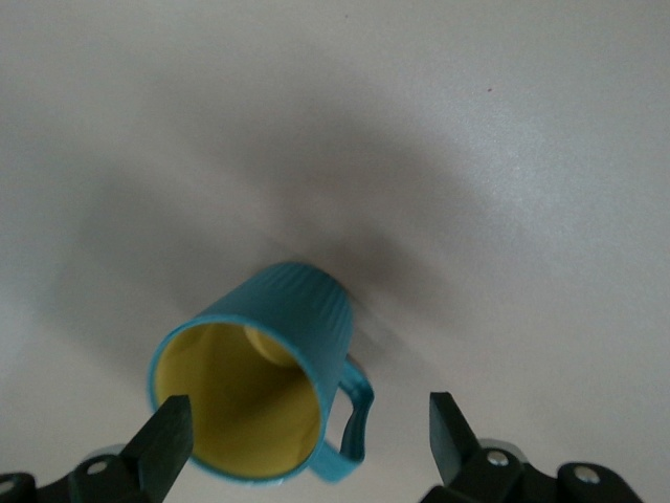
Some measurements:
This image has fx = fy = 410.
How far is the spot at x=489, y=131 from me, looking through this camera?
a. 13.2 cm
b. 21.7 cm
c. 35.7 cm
b
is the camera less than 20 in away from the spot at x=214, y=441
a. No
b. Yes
b
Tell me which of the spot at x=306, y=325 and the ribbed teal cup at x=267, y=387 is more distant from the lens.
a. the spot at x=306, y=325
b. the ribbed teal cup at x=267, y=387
b
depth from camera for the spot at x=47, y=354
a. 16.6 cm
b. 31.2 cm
b
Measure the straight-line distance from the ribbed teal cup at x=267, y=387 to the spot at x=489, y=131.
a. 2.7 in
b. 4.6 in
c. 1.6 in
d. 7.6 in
d
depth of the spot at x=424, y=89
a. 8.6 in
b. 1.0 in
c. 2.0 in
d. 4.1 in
a
